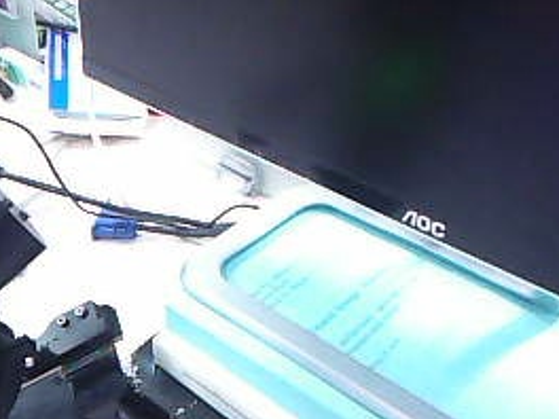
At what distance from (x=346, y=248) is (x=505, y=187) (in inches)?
7.39

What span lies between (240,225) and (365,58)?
0.20 metres

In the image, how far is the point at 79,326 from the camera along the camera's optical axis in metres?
0.54

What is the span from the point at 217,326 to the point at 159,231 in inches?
9.52

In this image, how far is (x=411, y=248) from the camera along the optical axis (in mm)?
628

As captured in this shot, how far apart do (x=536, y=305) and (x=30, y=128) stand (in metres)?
0.55

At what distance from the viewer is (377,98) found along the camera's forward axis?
1.562 feet

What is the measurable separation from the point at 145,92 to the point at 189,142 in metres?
0.31

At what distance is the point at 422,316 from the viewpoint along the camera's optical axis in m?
0.58

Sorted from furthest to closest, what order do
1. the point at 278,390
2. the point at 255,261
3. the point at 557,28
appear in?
the point at 255,261 > the point at 278,390 > the point at 557,28

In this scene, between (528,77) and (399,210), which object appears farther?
(399,210)

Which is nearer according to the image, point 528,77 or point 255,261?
point 528,77

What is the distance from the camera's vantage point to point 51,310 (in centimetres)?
72.3

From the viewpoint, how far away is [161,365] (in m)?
0.60

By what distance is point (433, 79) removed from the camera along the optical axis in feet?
1.47

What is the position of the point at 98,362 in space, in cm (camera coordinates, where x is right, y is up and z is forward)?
(-10.3, -8.8, 54.5)

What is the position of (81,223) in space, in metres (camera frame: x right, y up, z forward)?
(-0.168, -0.012, 0.809)

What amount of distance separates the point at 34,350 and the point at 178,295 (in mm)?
102

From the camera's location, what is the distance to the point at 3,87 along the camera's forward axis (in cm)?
99.6

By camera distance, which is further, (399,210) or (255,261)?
(255,261)

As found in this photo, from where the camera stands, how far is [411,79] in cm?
45.6

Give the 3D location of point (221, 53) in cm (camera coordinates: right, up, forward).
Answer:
(-3.2, 8.7, 53.7)

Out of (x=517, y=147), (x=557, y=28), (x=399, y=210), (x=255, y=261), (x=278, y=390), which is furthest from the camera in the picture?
(x=255, y=261)
